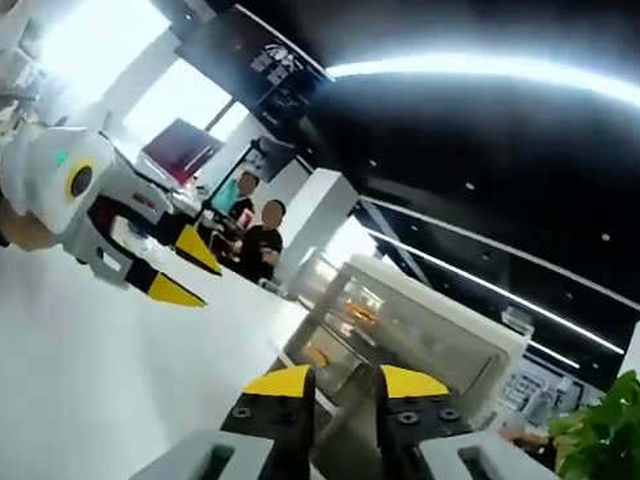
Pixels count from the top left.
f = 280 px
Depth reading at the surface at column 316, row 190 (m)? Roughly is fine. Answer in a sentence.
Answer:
I'd say 4.7 m.
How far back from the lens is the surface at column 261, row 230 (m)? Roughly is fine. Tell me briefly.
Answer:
Roughly 2.3 m from the viewpoint.
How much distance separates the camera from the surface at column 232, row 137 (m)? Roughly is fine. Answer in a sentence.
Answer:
It's roughly 4.0 m from the lens.
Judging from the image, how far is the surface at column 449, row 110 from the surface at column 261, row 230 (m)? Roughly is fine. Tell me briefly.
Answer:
Roughly 2.0 m.
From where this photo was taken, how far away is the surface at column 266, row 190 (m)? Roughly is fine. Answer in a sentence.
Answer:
It's roughly 4.7 m from the lens.
